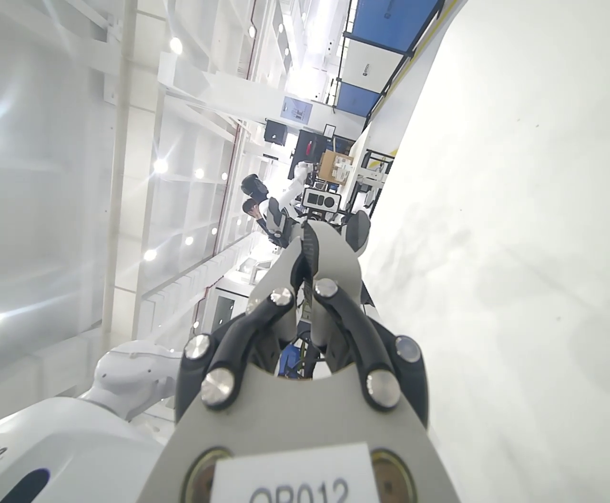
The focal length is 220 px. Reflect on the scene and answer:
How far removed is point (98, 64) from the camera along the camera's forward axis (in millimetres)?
2624

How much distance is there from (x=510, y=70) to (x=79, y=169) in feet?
13.835

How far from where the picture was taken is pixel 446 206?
273mm

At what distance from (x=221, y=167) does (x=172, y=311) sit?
10.582 feet

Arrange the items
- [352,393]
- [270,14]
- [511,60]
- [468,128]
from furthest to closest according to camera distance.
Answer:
[270,14], [468,128], [511,60], [352,393]

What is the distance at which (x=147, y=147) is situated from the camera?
3020 mm

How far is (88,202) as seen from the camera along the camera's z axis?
294.0 centimetres

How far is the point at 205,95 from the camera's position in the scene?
11.395 feet

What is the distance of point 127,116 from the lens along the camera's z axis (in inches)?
114.50

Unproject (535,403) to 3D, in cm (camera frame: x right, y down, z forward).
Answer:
(13.0, 9.9, 12.6)

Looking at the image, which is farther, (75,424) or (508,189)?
(75,424)

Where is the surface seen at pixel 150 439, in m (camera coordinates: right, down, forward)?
(-0.255, 0.310, 0.321)

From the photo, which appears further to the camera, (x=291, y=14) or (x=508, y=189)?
(x=291, y=14)

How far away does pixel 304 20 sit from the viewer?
15.463ft

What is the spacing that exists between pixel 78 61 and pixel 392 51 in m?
3.949

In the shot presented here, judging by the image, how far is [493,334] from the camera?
0.548ft

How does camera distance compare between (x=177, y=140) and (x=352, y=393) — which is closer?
(x=352, y=393)

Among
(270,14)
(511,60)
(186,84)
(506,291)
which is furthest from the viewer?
(270,14)

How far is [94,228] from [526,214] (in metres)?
4.523

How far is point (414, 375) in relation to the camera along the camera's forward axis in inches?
2.54

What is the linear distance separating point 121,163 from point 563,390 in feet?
14.006

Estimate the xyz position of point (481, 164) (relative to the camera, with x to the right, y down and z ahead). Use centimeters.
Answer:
(17.7, -7.8, 23.1)

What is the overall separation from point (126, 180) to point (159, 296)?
2099 mm
